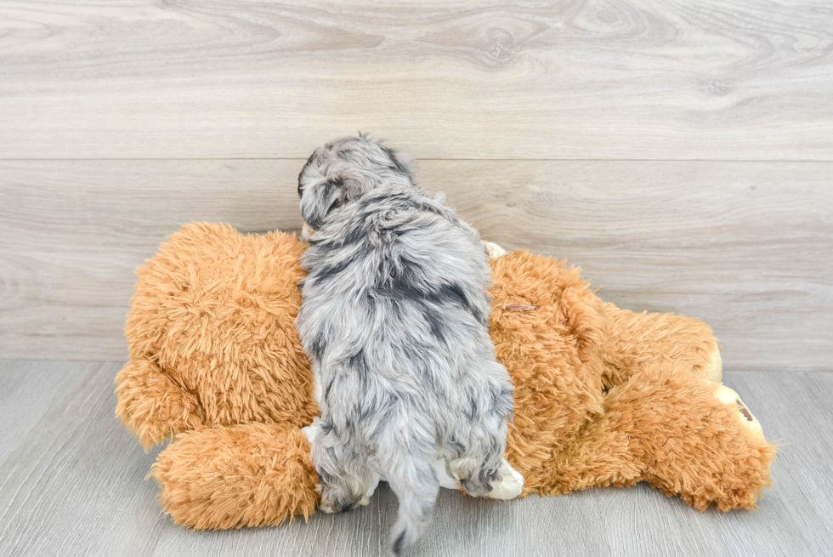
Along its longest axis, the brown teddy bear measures fifty-five centimetres.
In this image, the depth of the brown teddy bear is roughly sixty-four centimetres.
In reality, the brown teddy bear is twenty-nine centimetres wide.
